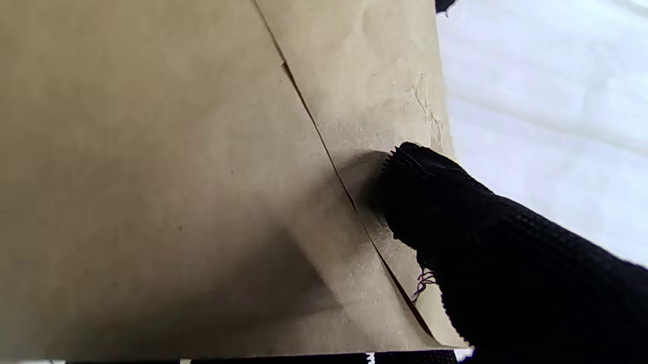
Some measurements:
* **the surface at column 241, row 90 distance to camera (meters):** 0.090
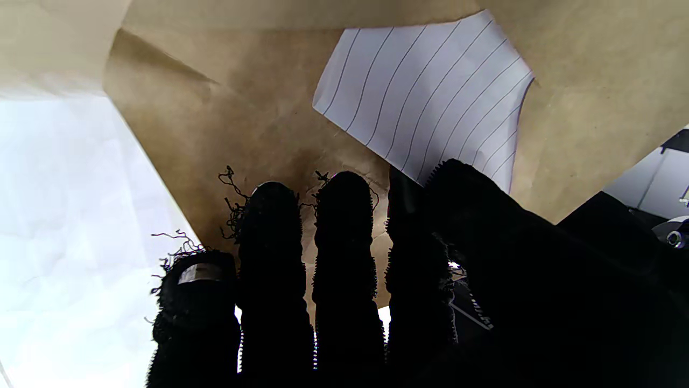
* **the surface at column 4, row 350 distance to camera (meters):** 0.352
